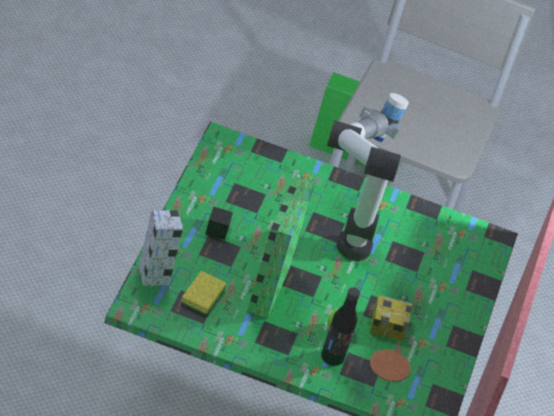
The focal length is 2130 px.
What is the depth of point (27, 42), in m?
7.198
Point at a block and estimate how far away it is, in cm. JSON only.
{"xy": [219, 223], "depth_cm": 541.1}
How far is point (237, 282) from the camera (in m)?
5.345
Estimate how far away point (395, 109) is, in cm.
567.0
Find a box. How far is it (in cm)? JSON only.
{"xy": [160, 247], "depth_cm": 518.3}
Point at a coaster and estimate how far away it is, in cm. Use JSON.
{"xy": [389, 366], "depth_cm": 523.6}
